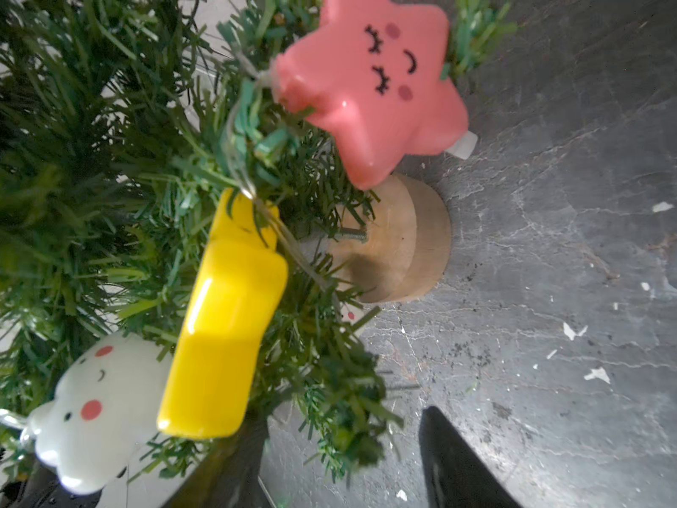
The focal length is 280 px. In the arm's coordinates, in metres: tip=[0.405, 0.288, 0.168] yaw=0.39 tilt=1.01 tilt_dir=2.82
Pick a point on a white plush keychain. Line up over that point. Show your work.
White plush keychain: at (75, 419)
Going straight down, the gripper lands at: (522, 355)
Gap right in the picture ≈ -0.127 m
Gap up in the picture ≈ -0.021 m
Picture right, in the arm's axes = (cos(yaw), sin(yaw)) = (cos(0.39), sin(0.39)) = (0.925, 0.380)
Picture up, in the arm's axes = (-sin(yaw), cos(yaw)) = (-0.380, 0.925)
Move = gap right × picture right + gap up × picture up = -0.127 × (0.925, 0.380) + (-0.021) × (-0.380, 0.925) = (-0.109, -0.068) m
New position = tip + move = (0.405, 0.288) + (-0.109, -0.068) = (0.296, 0.220) m
Distance to move = √((-0.109)² + (-0.068)²) = 0.128 m
Lined up to begin with (within 0.02 m)? 0.128 ≥ 0.02, so no
